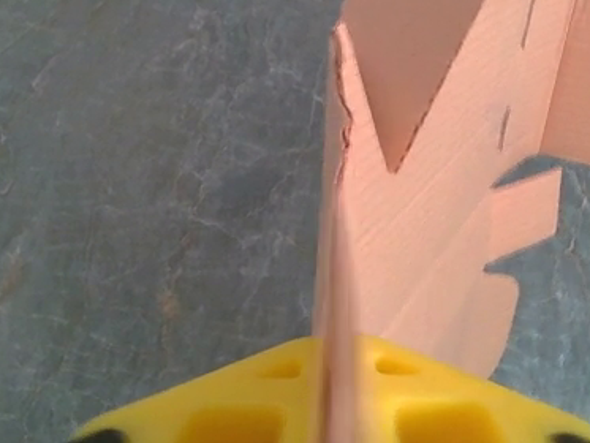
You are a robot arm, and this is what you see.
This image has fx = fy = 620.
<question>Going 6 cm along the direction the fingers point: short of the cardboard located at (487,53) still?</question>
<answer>Yes</answer>
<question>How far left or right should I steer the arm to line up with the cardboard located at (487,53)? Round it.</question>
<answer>5 cm to the right</answer>
